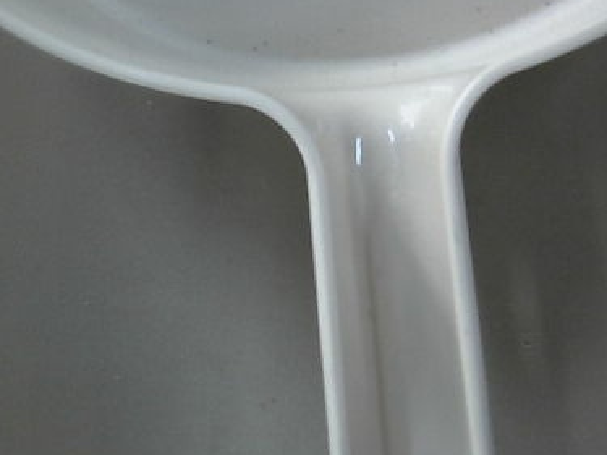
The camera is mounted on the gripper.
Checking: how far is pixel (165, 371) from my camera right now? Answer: approx. 22.3 centimetres
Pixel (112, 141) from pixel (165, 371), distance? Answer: approx. 6.8 centimetres
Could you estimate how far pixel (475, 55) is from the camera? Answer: approx. 19.5 centimetres
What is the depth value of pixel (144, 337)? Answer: approx. 22.4 centimetres
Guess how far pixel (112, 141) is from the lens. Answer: approx. 22.1 centimetres
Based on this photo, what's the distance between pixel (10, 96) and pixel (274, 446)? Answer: approx. 12.5 centimetres
